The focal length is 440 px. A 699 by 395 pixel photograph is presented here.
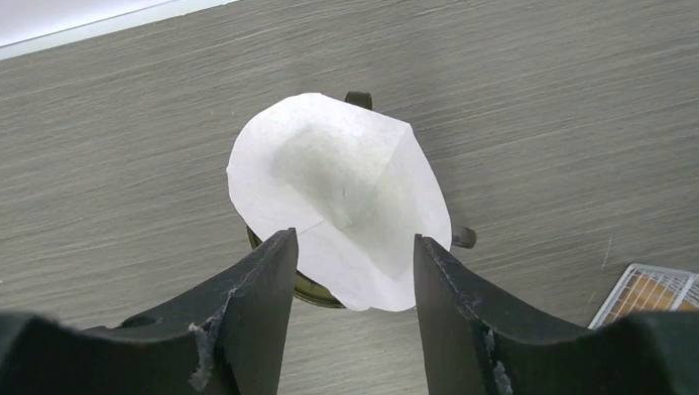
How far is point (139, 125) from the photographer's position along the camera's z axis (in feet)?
1.45

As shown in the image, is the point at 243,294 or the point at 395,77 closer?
the point at 243,294

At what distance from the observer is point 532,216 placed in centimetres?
39.5

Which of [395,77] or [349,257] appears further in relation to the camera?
[395,77]

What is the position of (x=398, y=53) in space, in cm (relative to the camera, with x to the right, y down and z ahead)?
(4.8, -13.9, 41.8)

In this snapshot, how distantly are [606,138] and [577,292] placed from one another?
14.4 cm

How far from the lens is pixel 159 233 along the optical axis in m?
0.43

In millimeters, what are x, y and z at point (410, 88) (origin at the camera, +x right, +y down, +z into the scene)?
(58, -105, 414)

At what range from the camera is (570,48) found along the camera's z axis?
40.1cm

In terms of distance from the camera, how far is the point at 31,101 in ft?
1.49

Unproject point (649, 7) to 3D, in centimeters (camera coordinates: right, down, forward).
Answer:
(28.1, -17.8, 39.6)

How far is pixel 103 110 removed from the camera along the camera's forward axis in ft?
1.46

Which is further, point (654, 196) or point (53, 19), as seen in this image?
point (53, 19)

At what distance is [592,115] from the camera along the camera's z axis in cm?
39.5

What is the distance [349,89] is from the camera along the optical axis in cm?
42.1

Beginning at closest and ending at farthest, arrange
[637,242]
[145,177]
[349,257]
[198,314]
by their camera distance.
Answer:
[198,314]
[349,257]
[637,242]
[145,177]

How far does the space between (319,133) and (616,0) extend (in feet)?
1.18

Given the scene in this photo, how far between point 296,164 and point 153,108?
0.942 ft

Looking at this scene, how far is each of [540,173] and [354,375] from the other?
253mm

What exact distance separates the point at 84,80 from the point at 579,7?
1.628 ft

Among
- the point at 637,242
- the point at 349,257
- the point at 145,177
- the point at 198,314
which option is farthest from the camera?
the point at 145,177

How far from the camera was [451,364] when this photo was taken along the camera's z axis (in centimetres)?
8.8

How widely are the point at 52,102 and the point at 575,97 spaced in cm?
51.9
